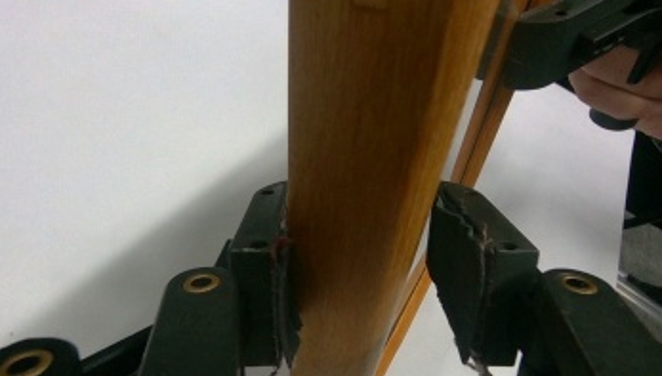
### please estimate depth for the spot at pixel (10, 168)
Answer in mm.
208 mm

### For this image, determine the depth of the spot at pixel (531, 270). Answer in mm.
70 mm

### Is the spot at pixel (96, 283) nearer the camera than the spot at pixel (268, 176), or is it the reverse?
The spot at pixel (96, 283)

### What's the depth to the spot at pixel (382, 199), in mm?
65 mm

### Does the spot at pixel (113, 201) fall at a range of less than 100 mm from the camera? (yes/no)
No

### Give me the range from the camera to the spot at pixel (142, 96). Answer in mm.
268 mm

